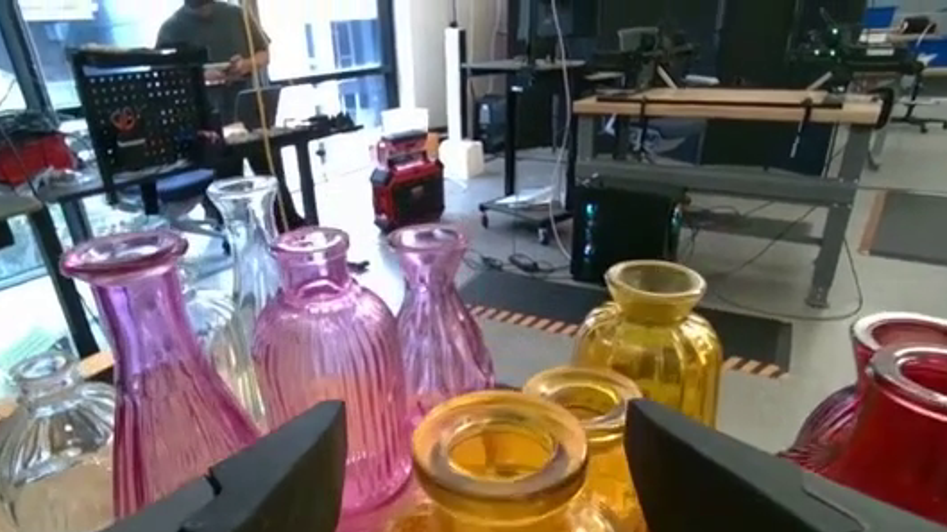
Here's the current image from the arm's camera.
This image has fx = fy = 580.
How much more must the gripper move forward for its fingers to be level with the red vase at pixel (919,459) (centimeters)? 0.7 cm
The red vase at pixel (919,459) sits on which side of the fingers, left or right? right
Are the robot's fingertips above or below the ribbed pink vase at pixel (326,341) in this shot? below
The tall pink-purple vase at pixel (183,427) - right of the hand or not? nope
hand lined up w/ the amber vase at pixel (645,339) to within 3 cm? nope
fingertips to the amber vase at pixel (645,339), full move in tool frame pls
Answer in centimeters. right by 6.3 cm, then down by 2.2 cm, then forward by 9.7 cm
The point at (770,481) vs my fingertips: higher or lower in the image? lower
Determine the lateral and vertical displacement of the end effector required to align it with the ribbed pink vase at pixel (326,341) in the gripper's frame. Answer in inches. left by 2.2 in, then down by 1.2 in
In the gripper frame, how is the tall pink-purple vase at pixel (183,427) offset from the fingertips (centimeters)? left by 9.5 cm, then down by 4.2 cm, then forward by 6.9 cm
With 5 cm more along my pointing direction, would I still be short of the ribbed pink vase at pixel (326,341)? yep
